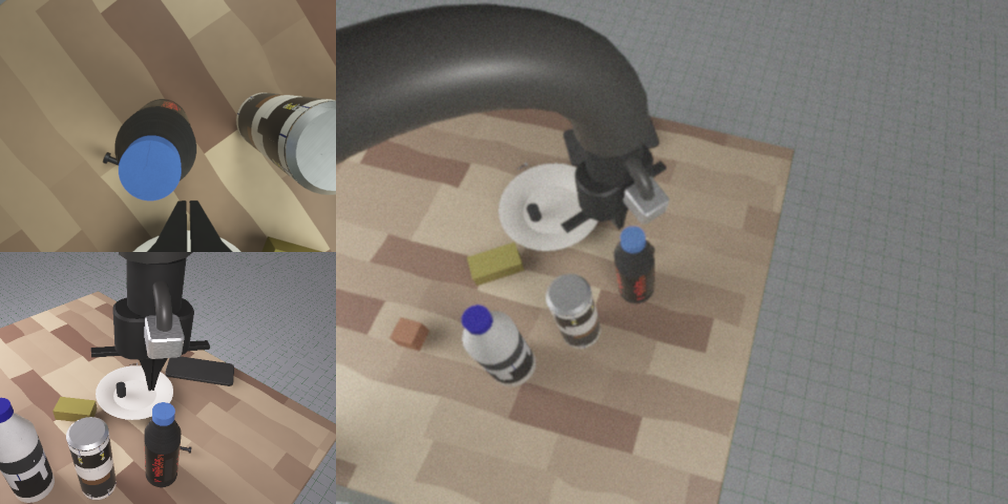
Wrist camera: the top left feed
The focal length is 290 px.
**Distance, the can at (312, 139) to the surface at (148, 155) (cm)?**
8.7

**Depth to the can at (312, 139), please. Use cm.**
14.8

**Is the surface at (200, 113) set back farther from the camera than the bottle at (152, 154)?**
Yep.

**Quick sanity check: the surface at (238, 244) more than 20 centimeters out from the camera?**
Yep.

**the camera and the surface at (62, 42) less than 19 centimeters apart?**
Nope.

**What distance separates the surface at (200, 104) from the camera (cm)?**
28.0

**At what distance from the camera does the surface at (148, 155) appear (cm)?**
13.6

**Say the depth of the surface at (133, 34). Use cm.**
27.2

